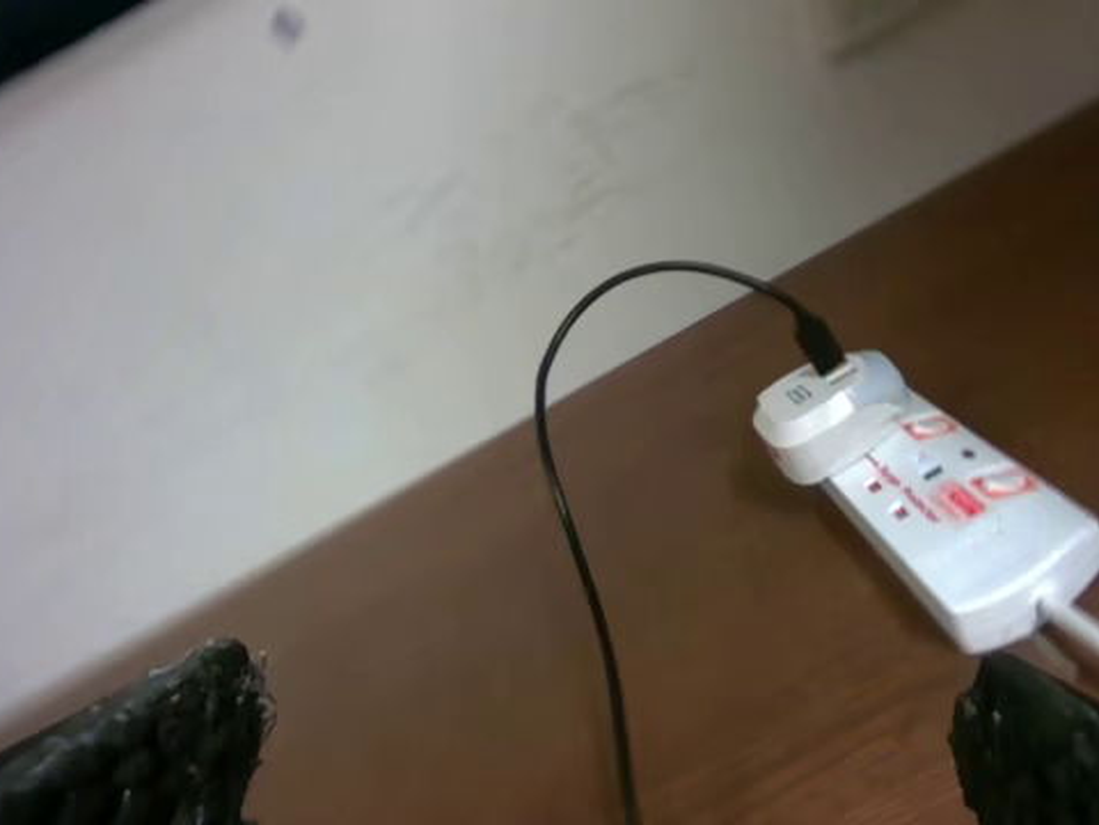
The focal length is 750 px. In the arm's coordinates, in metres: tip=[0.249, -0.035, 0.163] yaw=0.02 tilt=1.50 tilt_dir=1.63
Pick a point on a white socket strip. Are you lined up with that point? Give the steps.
White socket strip: pixel (958, 509)
Spot straight below the gripper: below the image
Gap right in the image: about 0.074 m
Gap up in the image: about 0.175 m
Image right, in the arm's axes = (cos(yaw), sin(yaw)) = (cos(0.02), sin(0.02)) = (1.000, 0.020)
Image up, in the arm's axes = (-sin(yaw), cos(yaw)) = (-0.020, 1.000)
Move = gap right * image right + gap up * image up = 0.074 * (1.000, 0.020) + 0.175 * (-0.020, 1.000) = (0.070, 0.176) m
New position = tip + move = (0.249, -0.035) + (0.070, 0.176) = (0.319, 0.141) m
Distance to move = sqrt(0.070^2 + 0.176^2) = 0.189 m
Lined up (within 0.02 m)? 0.189 >= 0.02, so no
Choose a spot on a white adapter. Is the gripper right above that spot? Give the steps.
White adapter: pixel (818, 413)
Spot straight below the gripper: below the image
Gap right in the image: about 0.039 m
Gap up in the image: about 0.234 m
Image right, in the arm's axes = (cos(yaw), sin(yaw)) = (cos(0.02), sin(0.02)) = (1.000, 0.020)
Image up, in the arm's axes = (-sin(yaw), cos(yaw)) = (-0.020, 1.000)
Move = gap right * image right + gap up * image up = 0.039 * (1.000, 0.020) + 0.234 * (-0.020, 1.000) = (0.034, 0.235) m
New position = tip + move = (0.249, -0.035) + (0.034, 0.235) = (0.283, 0.200) m
Distance to move = sqrt(0.034^2 + 0.235^2) = 0.237 m
Lined up (within 0.02 m)? 0.237 >= 0.02, so no
